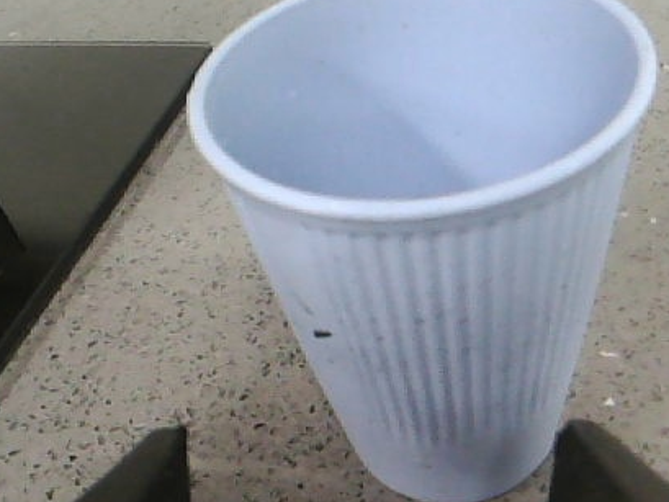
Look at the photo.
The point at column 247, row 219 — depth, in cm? 14.0 centimetres
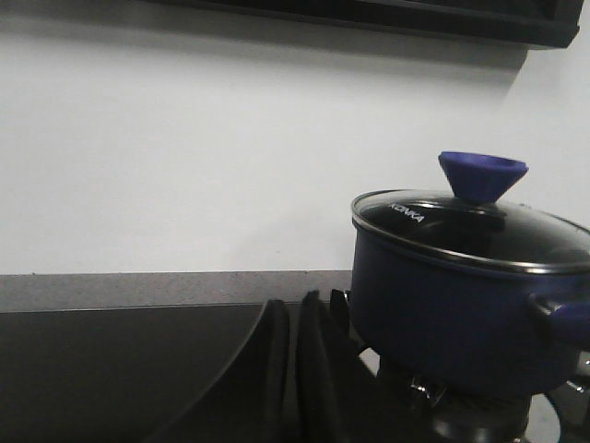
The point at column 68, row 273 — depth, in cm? 53.7 centimetres
